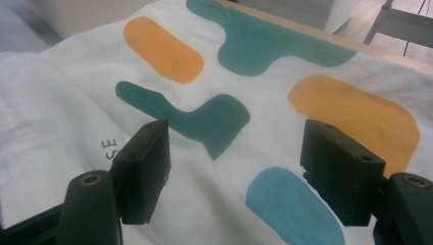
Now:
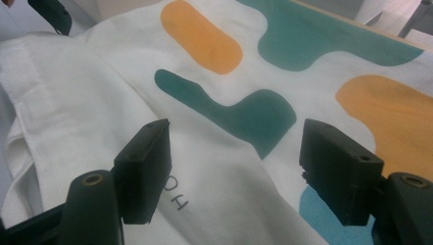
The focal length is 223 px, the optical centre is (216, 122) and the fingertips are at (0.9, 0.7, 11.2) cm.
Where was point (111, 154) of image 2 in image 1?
[73, 163]
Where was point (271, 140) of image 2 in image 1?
[225, 139]
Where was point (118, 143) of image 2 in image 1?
[80, 152]
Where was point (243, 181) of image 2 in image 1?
[199, 181]
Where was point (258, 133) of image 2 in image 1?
[215, 134]
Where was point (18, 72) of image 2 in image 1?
out of view
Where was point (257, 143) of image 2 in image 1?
[213, 143]
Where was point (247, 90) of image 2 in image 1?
[207, 96]
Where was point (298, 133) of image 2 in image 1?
[251, 131]
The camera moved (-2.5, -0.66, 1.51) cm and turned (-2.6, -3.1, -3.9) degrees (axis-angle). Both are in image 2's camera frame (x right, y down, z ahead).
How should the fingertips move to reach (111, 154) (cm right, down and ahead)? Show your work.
In image 1: (73, 163)
Lens distortion: small
Without the rotation = (73, 163) rotated by (2.6, 3.1, 3.9) degrees = (88, 142)
Shift in x = 88 - 111 = -23 px
Pixels from centre = 88 - 216 = -128 px
Depth = (focal length · move right - pixels from centre · move ahead) / shift = (223 · (-2.5) - (-128) · 1.51) / (-23) = (-557.5 - (-193.28)) / (-23) = -364.22 / (-23) = 15.8 cm
Right of the camera = (x - centre x) · depth / focal length = (111 - 216) · 15.8 / 223 = -7.4 cm
Down from the camera = (y - centre y) · depth / focal length = (154 - 122) · 15.8 / 223 = 2.3 cm
From the fingertips = (right, down, depth) - fingertips = (-7.4, 2.3, 15.8) - (0.9, 0.7, 11.2) = (-8.3, 1.6, 4.6) cm
Between the fingers? no
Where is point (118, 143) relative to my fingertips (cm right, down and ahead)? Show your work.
In image 1: (80, 152)
Lens distortion: small
Without the rotation = (80, 152) rotated by (2.6, 3.1, 3.9) degrees = (95, 132)
Shift in x = 95 - 118 = -23 px
Pixels from centre = 95 - 216 = -121 px
Depth = (focal length · move right - pixels from centre · move ahead) / shift = (223 · (-2.5) - (-121) · 1.51) / (-23) = (-557.5 - (-182.71)) / (-23) = -374.79 / (-23) = 16.3 cm
Right of the camera = (x - centre x) · depth / focal length = (118 - 216) · 16.3 / 223 = -7.2 cm
Down from the camera = (y - centre y) · depth / focal length = (143 - 122) · 16.3 / 223 = 1.5 cm
From the fingertips = (right, down, depth) - fingertips = (-7.2, 1.5, 16.3) - (0.9, 0.7, 11.2) = (-8.1, 0.8, 5.1) cm
Between the fingers? no
